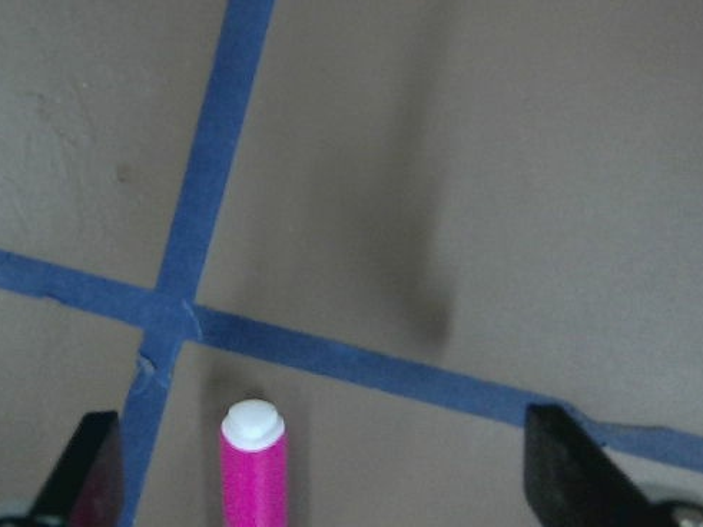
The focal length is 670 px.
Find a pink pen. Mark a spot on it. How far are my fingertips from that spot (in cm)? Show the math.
Where the fingertips would meet: pixel (318, 423), depth ~ 16.0 cm
Pink pen: pixel (255, 447), depth ~ 16.2 cm
Forward = object depth - fingertip depth = 16.2 - 16.0 = 0.2 cm
Right of the fingertips ~ -1.5 cm
Down from the fingertips ~ 0.6 cm
Total distance = sqrt(forward**2 + right**2 + down**2) = sqrt(0.2**2 + (-1.5)**2 + 0.6**2) = 1.6 cm
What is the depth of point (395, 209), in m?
0.156
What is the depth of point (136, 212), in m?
0.158
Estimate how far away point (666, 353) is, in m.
0.163
